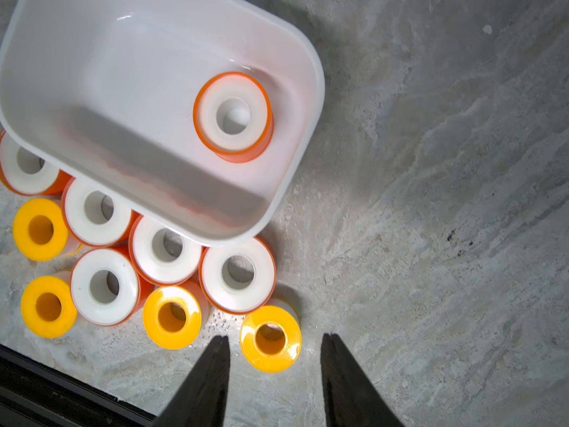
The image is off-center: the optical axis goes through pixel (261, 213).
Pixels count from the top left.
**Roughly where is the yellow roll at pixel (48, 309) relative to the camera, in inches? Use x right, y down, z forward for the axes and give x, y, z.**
[-8.8, 3.7, 9.6]

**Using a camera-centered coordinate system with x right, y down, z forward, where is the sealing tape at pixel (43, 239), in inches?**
[-9.0, 1.0, 9.5]

